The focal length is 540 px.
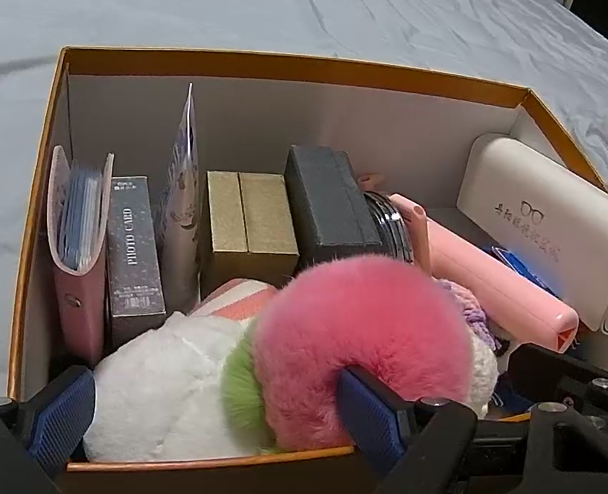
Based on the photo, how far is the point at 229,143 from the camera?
0.270 metres

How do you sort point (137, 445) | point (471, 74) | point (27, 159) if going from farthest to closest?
point (471, 74) > point (27, 159) > point (137, 445)

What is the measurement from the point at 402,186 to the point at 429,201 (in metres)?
0.025

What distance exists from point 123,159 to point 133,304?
95 mm

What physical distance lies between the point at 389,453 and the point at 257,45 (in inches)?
17.17

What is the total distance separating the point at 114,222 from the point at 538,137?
235 mm

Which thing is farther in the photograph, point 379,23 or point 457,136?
point 379,23

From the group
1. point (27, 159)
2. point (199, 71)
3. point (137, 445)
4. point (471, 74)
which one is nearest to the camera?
point (137, 445)

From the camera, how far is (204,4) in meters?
0.507

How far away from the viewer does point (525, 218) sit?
27.2 cm

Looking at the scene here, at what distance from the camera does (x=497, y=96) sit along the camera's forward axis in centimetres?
29.4

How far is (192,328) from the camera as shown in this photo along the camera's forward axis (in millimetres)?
194

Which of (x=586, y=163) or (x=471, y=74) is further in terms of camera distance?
(x=471, y=74)

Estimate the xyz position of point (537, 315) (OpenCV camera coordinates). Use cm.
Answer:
(10.7, 3.0, 22.9)

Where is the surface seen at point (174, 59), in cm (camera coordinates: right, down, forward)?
(-5.7, -8.6, 23.3)

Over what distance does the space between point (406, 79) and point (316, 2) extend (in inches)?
14.31

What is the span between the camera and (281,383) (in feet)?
0.521

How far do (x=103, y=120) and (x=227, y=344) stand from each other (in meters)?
0.132

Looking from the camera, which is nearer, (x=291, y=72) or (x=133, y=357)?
(x=133, y=357)

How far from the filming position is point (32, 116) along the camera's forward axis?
0.330 meters

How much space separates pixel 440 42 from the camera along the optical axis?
58.2 centimetres

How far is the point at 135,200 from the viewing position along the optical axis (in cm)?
23.3

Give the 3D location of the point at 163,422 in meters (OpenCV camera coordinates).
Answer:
(-0.046, 0.059, 0.172)
